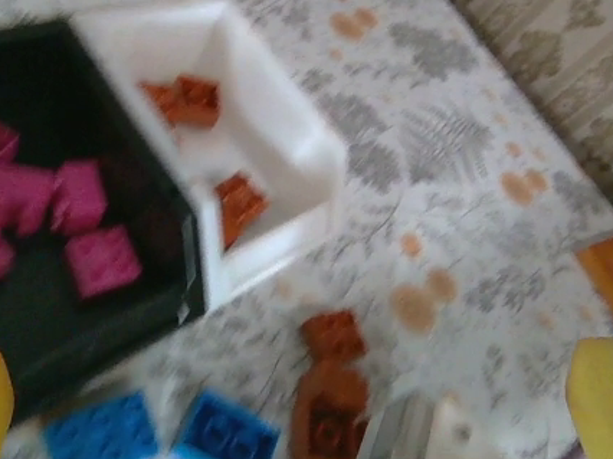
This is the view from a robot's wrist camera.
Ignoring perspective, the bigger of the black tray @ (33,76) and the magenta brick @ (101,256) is the black tray.
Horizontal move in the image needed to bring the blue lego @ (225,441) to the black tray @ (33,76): left.
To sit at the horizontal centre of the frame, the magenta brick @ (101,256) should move right.
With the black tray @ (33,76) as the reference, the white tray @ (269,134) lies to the right in the picture.
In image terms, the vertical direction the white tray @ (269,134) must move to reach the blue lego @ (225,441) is down.
